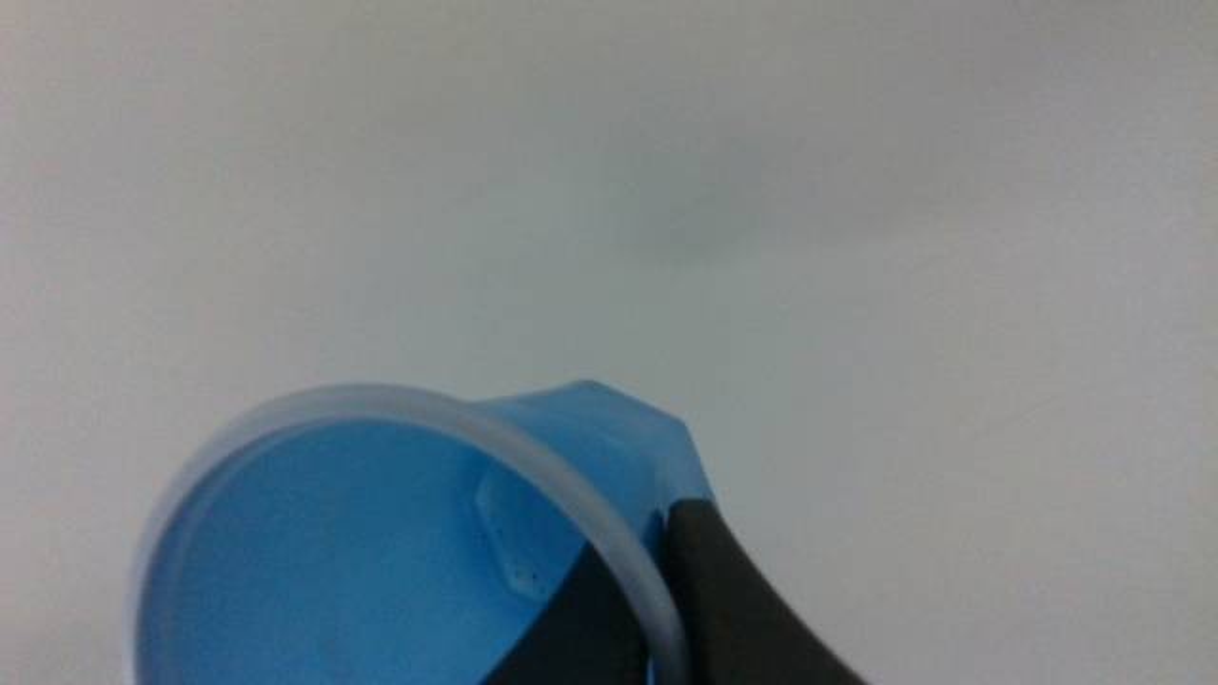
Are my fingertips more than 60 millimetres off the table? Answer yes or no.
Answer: yes
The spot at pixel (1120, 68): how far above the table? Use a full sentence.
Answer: The spot at pixel (1120, 68) is 0 millimetres above the table.
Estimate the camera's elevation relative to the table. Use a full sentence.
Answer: The camera is 251 millimetres above the table.
